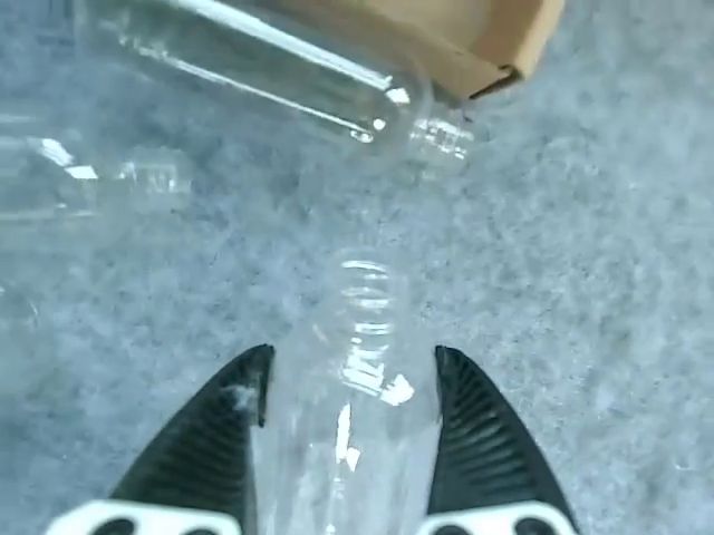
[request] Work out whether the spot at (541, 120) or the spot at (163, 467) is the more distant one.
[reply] That's the spot at (541, 120).
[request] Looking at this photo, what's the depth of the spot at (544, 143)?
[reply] It's 18.1 centimeters away.
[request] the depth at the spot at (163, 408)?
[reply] Roughly 17.4 centimeters.
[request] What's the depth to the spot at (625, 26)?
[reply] Approximately 18.1 centimeters.
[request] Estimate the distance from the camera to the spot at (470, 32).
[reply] Estimated at 17.1 centimeters.
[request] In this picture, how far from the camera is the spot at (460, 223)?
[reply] I'd estimate 18.0 centimeters.
